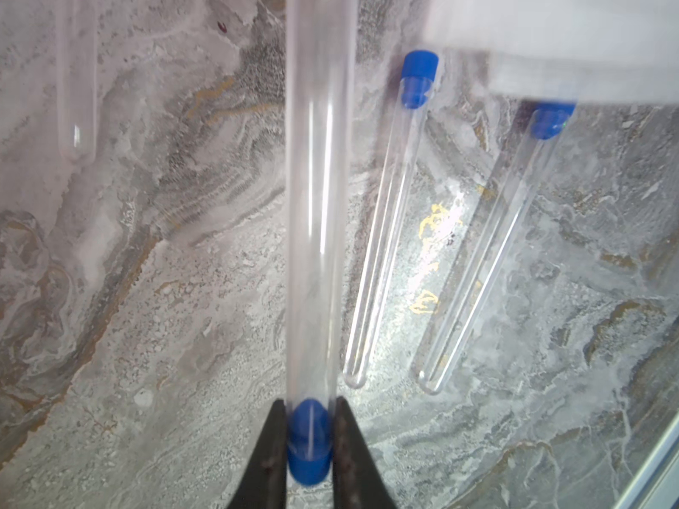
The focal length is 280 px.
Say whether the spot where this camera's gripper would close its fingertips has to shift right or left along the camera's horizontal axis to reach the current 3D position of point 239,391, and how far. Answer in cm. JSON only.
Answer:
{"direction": "left", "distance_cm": 4.8}

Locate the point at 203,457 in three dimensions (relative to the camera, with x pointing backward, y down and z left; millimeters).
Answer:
(-163, 113, 81)

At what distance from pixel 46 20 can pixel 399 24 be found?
16.4cm

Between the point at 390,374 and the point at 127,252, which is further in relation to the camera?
the point at 390,374

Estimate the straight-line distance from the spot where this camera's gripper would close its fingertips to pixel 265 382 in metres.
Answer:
0.08

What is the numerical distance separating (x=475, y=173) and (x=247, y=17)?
135mm

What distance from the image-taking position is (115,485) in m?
0.16

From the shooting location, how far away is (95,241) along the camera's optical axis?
0.439 feet

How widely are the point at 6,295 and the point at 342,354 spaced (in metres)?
0.18

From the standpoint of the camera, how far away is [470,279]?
17.0cm

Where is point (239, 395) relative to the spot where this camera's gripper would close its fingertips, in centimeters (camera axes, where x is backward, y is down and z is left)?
(-6.5, 2.7, 4.8)

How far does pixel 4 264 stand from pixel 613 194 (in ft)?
1.07

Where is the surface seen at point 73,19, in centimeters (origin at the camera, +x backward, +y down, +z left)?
(-11.6, -10.0, 12.1)

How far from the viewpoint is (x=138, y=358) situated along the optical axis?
147mm

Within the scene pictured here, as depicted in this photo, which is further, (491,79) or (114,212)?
(491,79)

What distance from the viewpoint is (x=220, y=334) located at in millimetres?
152

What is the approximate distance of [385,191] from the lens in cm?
15.4

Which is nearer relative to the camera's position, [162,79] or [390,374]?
[162,79]

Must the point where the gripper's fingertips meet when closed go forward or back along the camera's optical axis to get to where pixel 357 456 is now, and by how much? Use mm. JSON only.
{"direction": "back", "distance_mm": 25}

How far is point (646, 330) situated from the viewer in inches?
7.66

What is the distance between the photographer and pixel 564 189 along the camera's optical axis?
17.0cm

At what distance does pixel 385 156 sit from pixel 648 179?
0.493 ft

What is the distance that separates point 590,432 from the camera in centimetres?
20.2

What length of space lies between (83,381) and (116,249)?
73mm

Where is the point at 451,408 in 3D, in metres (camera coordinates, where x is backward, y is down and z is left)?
(-0.183, 0.088, -0.067)
